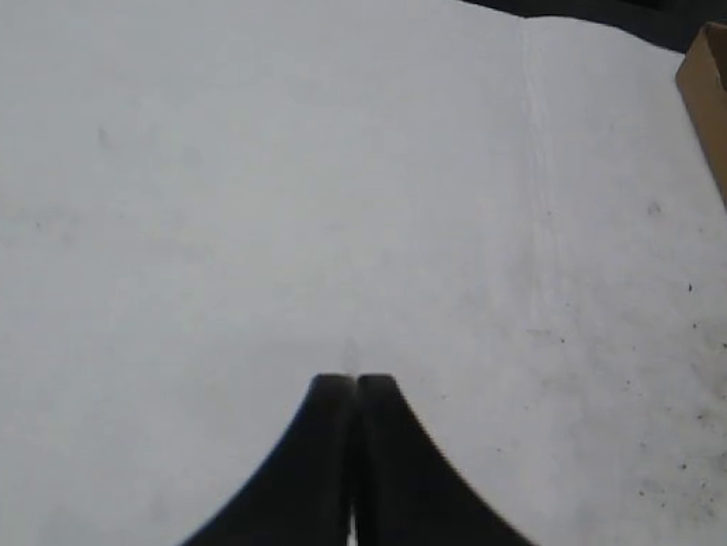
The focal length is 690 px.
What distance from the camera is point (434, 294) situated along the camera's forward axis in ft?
0.969

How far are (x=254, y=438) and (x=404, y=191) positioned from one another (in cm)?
15.2

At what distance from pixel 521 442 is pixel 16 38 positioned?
31.4 centimetres

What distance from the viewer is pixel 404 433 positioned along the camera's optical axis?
3.81 inches

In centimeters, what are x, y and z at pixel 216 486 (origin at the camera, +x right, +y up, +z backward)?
(-4.6, -6.6, -21.9)

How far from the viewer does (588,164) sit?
390 millimetres

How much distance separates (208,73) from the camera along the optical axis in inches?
14.51

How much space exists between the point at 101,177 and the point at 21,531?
0.502ft

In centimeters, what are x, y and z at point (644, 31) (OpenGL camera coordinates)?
(21.7, 18.6, -53.7)

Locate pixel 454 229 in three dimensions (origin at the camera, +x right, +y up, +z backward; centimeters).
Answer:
(4.3, 2.1, -32.7)

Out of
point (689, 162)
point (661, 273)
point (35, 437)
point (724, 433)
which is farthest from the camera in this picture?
point (689, 162)

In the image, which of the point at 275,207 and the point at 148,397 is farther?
the point at 275,207

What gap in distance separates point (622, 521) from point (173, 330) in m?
0.169

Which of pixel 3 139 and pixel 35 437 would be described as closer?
pixel 35 437

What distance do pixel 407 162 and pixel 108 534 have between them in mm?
223

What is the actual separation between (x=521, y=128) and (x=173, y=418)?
26.4 cm

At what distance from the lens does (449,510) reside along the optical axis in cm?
7.9

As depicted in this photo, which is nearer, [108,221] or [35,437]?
[35,437]

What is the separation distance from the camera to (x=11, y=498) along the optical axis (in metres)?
0.203

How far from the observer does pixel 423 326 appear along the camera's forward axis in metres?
0.282

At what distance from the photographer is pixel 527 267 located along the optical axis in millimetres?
320

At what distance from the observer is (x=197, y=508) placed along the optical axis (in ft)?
0.700

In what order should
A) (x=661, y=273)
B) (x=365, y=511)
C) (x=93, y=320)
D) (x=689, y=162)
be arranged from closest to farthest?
(x=365, y=511), (x=93, y=320), (x=661, y=273), (x=689, y=162)
